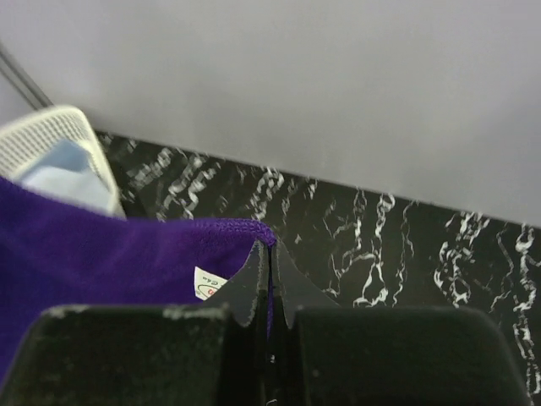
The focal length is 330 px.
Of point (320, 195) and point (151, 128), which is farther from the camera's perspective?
point (151, 128)

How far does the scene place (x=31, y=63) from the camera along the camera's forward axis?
631 mm

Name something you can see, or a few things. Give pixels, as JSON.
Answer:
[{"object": "small white label", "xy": [207, 282]}]

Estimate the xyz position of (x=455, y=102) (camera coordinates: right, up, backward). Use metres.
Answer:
(0.222, 0.127, -0.403)

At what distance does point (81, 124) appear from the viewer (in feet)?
2.165

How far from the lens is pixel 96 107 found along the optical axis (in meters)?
0.685

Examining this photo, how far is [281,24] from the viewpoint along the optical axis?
0.393 meters

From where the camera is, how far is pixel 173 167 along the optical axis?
0.675 metres

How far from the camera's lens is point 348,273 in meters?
0.521

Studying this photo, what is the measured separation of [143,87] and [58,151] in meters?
0.274

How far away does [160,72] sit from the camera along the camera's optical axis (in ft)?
1.742

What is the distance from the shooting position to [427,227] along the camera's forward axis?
551 mm

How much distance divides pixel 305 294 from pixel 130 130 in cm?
72.8

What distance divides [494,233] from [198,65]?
0.537 m

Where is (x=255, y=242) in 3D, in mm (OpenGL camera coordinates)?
(-8, -16, -146)

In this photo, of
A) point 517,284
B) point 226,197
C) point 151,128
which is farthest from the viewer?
point 151,128

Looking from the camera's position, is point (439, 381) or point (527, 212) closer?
point (439, 381)

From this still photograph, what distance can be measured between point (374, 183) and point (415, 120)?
0.160 metres
